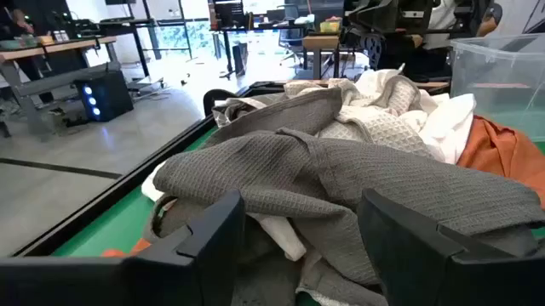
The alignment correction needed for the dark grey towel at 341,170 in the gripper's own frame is 4.3 centimeters to the right and 3.2 centimeters down.
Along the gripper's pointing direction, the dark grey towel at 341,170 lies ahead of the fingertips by 10.9 centimeters.
